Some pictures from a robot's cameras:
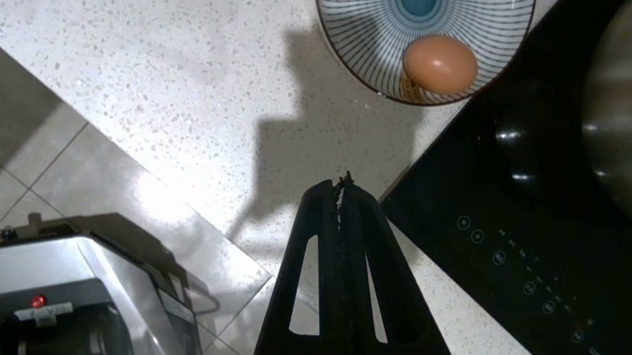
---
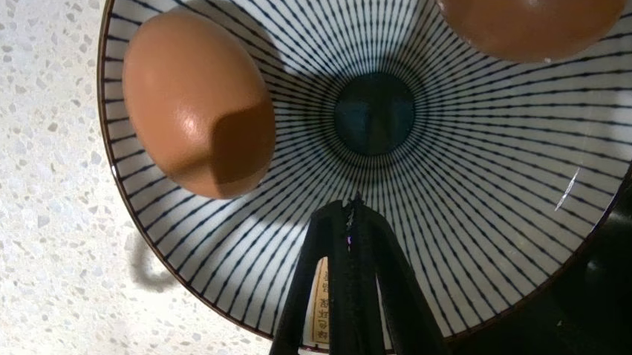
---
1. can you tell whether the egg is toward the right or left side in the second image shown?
left
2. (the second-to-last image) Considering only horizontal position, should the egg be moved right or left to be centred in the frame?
left
